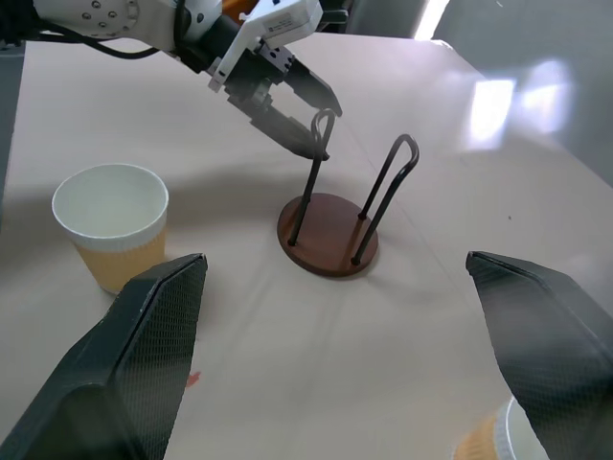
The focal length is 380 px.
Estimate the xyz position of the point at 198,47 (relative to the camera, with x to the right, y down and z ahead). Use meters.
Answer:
(-0.086, -0.153, 0.312)

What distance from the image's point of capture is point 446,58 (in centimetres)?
77.9

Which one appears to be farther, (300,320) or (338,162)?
(338,162)

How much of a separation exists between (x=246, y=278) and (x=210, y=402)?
10.8 centimetres

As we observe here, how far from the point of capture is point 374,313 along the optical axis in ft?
1.119

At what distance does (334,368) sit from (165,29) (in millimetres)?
303

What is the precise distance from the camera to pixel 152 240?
0.267m

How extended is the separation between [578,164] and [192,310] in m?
0.701

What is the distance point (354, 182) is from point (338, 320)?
0.598 feet

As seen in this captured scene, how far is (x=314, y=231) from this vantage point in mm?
379

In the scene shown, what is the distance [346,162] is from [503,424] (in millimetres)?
321

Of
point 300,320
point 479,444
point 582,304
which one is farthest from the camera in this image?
point 300,320

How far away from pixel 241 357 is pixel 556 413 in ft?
0.812

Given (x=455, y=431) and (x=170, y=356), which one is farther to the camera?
(x=455, y=431)

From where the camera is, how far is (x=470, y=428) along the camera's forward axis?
0.958ft

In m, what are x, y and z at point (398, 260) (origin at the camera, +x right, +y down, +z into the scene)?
(0.099, 0.030, 0.387)

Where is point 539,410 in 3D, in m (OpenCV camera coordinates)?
(0.046, 0.035, 0.073)

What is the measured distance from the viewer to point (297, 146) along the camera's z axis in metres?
0.350

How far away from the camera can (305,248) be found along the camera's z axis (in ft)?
1.187

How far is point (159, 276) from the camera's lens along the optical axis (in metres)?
0.079

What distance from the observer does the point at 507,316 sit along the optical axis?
8.4 cm

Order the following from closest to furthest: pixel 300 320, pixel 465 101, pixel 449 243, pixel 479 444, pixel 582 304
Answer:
pixel 582 304, pixel 479 444, pixel 300 320, pixel 449 243, pixel 465 101

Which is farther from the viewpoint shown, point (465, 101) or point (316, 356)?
point (465, 101)
